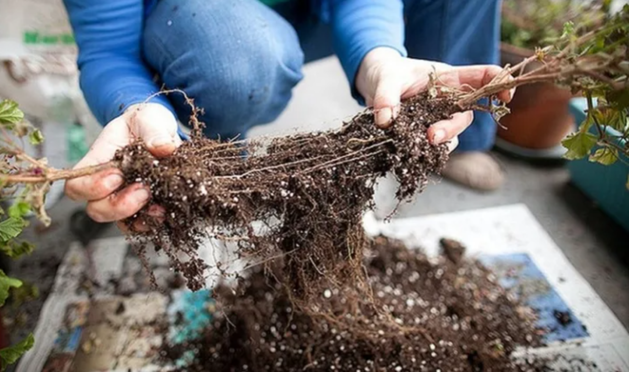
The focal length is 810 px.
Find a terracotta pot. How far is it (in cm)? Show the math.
Location: (535, 110)
Endpoints: (515, 47), (546, 148)
Apparent size = √((546 − 515)² + (148 − 47)²) = 106 px
Real size ≈ 17.0 cm
Distance = focal length × real size / apparent size = 810 × 17.0 / 106 = 129.9 cm
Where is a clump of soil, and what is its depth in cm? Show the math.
Location: (287, 195)
Endpoints: (131, 225), (446, 160)
Apparent size = √((446 − 131)² + (225 − 160)²) = 322 px
Real size ≈ 33.3 cm
Distance = focal length × real size / apparent size = 810 × 33.3 / 322 = 83.8 cm
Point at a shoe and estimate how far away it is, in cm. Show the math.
Location: (474, 171)
Endpoints: (446, 164), (503, 178)
Apparent size = √((503 − 446)² + (178 − 164)²) = 59 px
Real size ≈ 9.4 cm
Distance = focal length × real size / apparent size = 810 × 9.4 / 59 = 129.1 cm
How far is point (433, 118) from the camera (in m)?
0.84
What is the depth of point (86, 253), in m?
1.15
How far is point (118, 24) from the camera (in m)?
0.94
